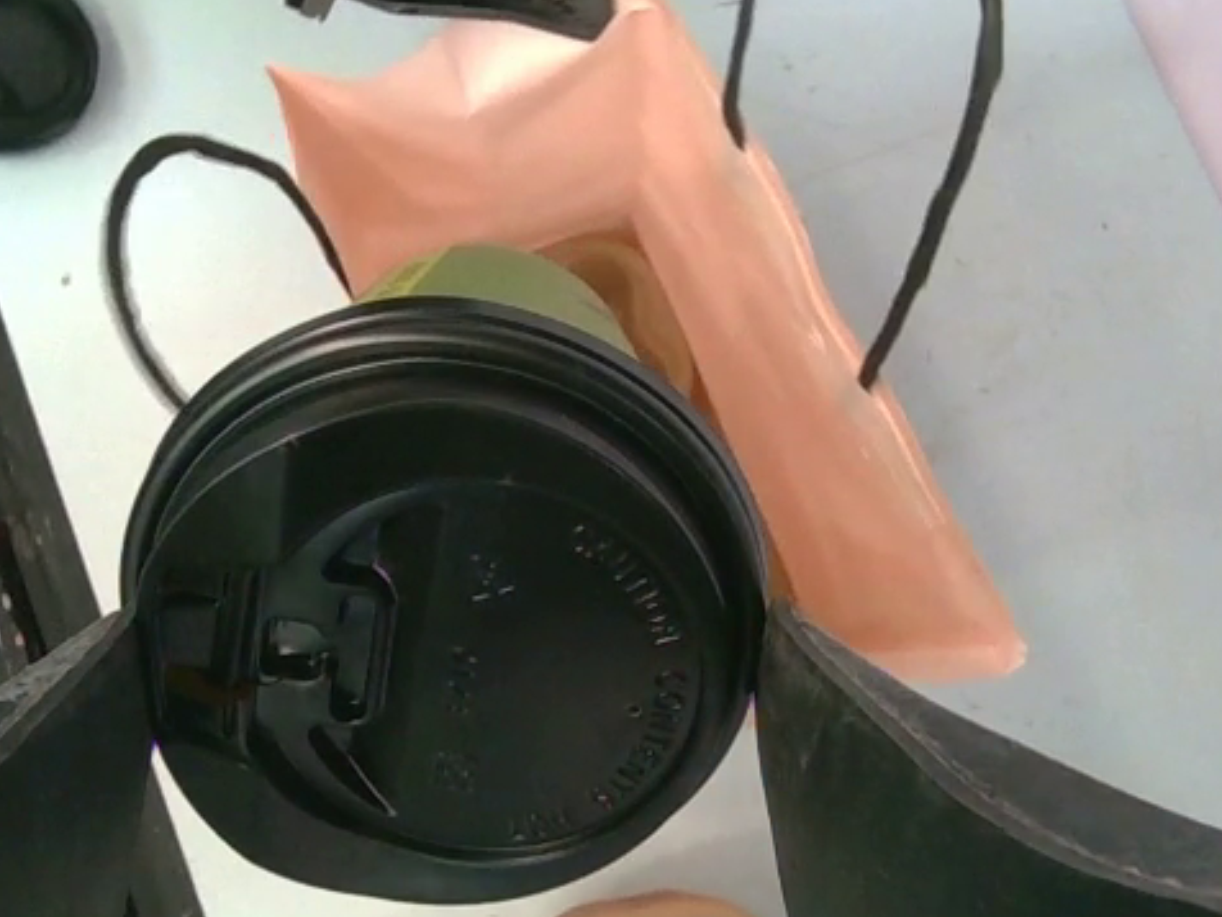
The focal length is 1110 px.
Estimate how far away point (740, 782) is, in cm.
54.7
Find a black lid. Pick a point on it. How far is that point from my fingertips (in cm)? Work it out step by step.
Where the fingertips would meet: at (457, 630), depth ≈ 14.9 cm
Black lid: at (440, 561), depth ≈ 13.7 cm
Ahead = object depth - fingertip depth = 13.7 - 14.9 = -1.2 cm
Right of the fingertips ≈ -0.2 cm
Down from the fingertips ≈ -1.0 cm
Distance = √(ahead² + right² + down²) = √((-1.2)² + (-0.2)² + (-1.0)²) = 1.6 cm
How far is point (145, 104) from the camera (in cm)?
55.3
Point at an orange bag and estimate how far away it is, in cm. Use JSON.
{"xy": [530, 142], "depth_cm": 37.2}
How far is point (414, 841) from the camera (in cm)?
15.4
